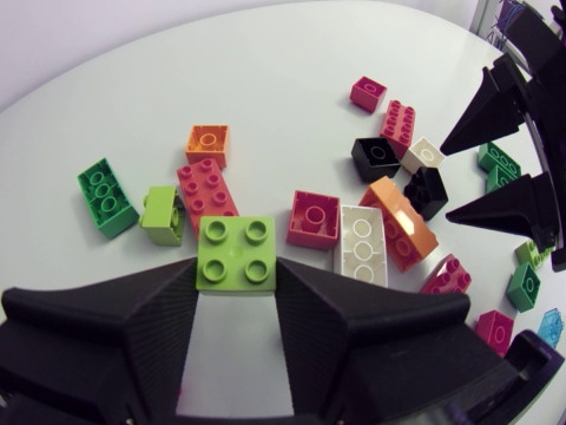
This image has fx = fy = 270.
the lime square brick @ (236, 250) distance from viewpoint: 0.106 meters
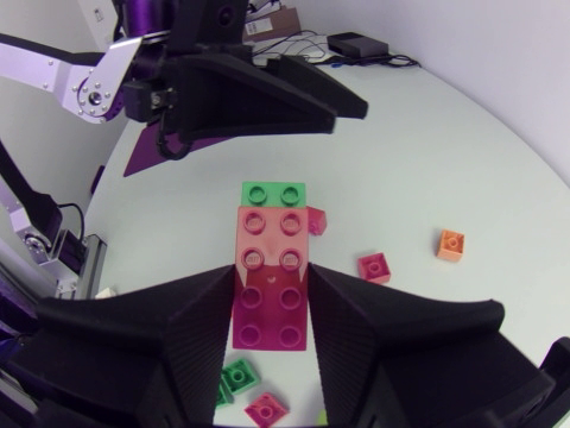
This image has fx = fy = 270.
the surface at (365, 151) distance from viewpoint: 0.472 meters
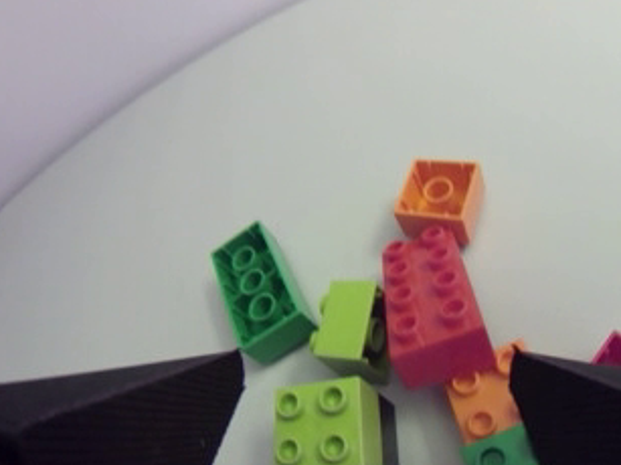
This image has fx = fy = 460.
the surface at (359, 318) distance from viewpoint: 0.164 meters
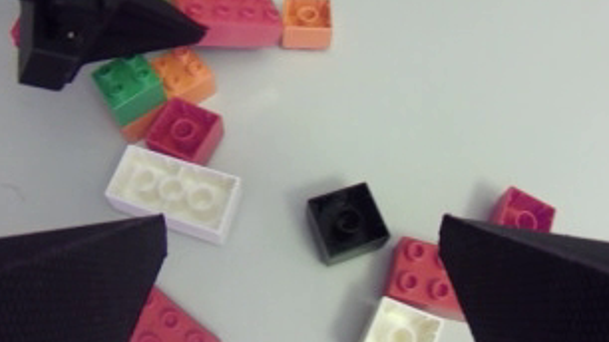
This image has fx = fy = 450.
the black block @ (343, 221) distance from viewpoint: 0.225 meters
